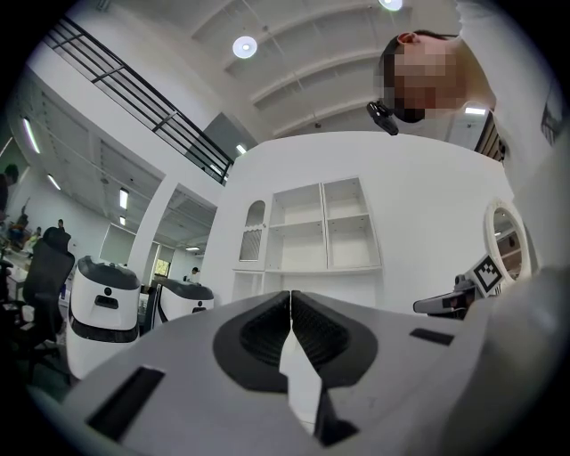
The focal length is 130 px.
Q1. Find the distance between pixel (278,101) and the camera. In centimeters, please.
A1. 336.9

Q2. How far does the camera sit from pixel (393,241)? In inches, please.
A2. 31.5

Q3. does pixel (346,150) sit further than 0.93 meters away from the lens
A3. yes

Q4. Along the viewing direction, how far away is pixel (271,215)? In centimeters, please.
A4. 102.6

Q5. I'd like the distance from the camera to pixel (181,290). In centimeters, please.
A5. 95.0

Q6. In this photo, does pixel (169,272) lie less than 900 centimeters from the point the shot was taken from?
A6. yes

